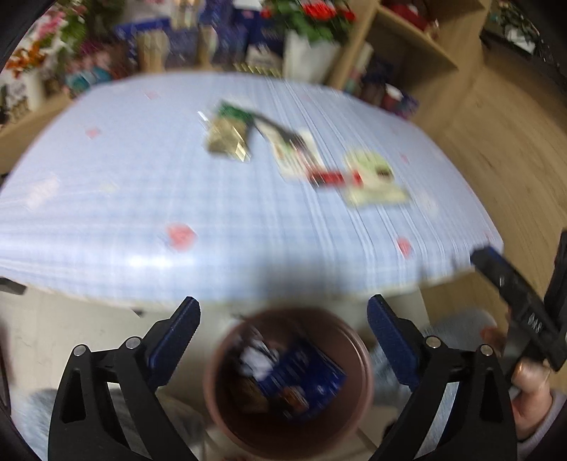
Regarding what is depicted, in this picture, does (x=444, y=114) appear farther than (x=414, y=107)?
No

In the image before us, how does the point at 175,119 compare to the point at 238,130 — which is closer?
the point at 238,130

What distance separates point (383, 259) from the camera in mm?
226

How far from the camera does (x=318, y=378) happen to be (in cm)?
33.6

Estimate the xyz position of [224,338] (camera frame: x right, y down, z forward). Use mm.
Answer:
(-81, 144, 275)

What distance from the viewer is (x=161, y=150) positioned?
23.6 centimetres

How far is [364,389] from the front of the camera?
275 millimetres

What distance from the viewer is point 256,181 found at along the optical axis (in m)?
0.241

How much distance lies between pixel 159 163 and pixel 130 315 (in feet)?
1.779

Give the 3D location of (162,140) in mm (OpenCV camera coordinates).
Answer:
(-164, -131, 248)

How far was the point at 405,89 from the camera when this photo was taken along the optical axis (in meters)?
0.718

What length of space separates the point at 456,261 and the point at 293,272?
28.6cm

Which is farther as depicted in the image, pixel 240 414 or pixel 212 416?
pixel 240 414

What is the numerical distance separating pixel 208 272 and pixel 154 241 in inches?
2.24

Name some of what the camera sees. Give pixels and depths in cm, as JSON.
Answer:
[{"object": "dark blue coffee carton", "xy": [305, 369], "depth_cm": 36.6}, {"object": "round brown plastic bin", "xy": [358, 358], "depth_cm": 30.8}]

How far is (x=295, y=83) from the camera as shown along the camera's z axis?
530 millimetres

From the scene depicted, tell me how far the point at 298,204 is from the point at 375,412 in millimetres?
412

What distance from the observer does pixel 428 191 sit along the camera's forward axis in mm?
355
